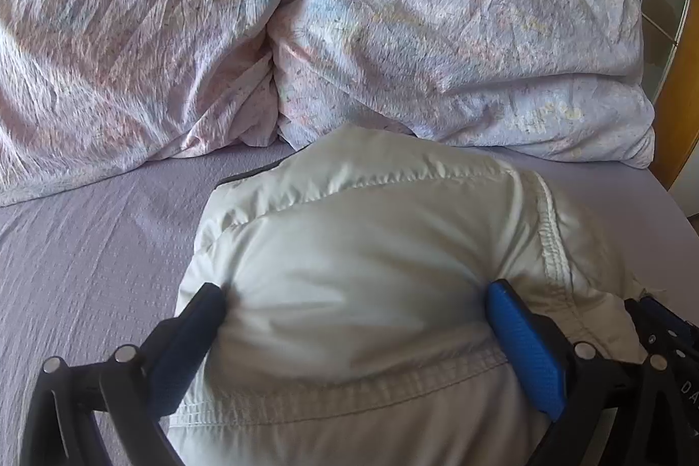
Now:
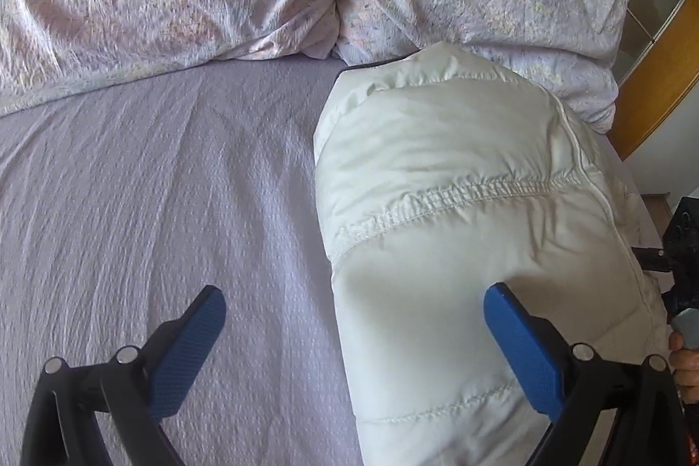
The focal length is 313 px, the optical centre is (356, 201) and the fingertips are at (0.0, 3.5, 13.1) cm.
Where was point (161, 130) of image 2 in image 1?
[87, 244]
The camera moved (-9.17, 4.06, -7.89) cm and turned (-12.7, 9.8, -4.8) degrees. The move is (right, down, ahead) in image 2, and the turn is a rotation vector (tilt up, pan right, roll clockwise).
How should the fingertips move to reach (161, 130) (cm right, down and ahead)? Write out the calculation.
In image 1: (87, 244)
Lens distortion: too large to triangulate
Depth by eye ≈ 23.0 cm
Right of the camera ≈ -17.2 cm
Down from the camera ≈ -6.2 cm
Offset = (right, down, depth) - fingertips = (-17.2, -6.2, 23.0) - (0.0, 3.5, 13.1) = (-17.2, -9.7, 9.9) cm
Would the fingertips close on that exact spot? no
